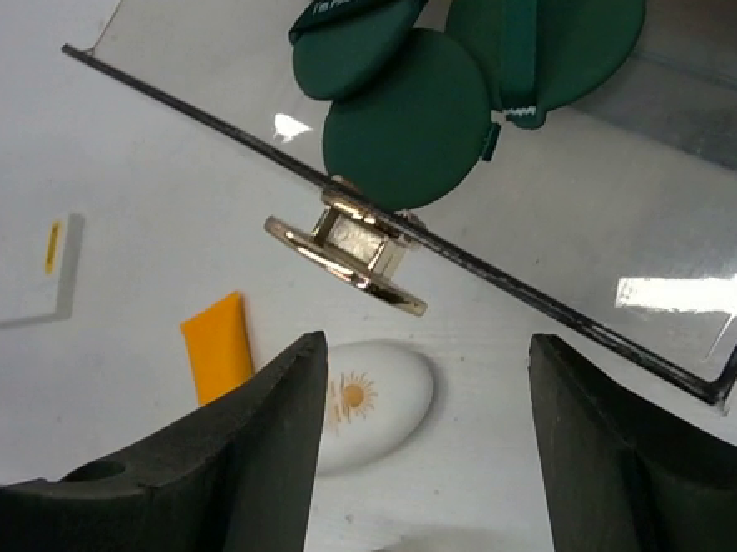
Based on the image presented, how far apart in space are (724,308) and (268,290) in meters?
0.294

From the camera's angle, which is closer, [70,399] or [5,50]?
[70,399]

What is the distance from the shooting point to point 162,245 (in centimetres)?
45.3

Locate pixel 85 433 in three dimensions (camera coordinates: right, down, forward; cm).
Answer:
(-18.1, 10.1, 44.1)

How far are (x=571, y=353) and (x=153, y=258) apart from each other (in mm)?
376

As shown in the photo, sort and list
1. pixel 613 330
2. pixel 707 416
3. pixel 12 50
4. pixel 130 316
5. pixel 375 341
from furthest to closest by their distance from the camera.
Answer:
1. pixel 12 50
2. pixel 130 316
3. pixel 375 341
4. pixel 707 416
5. pixel 613 330

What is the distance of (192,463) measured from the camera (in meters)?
0.082

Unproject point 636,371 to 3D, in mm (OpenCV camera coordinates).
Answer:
(123, 44, 290)

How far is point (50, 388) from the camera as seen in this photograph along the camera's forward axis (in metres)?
0.467

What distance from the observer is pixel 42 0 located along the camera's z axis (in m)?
0.605

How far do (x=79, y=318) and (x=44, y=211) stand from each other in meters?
0.104

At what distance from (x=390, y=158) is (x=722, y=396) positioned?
99 mm

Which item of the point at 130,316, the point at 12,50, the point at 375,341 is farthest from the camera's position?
the point at 12,50

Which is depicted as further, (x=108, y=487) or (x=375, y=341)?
(x=375, y=341)

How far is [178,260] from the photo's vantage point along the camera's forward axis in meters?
0.442

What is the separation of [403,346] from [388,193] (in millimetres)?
187

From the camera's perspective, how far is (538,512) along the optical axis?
0.966ft

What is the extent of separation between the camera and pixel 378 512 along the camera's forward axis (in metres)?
0.332

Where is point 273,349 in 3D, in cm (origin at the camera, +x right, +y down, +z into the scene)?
(-5.4, 4.3, 38.8)

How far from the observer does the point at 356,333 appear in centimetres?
36.4

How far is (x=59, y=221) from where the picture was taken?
0.492 meters

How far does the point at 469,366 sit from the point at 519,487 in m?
0.062

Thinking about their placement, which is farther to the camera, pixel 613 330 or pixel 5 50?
pixel 5 50
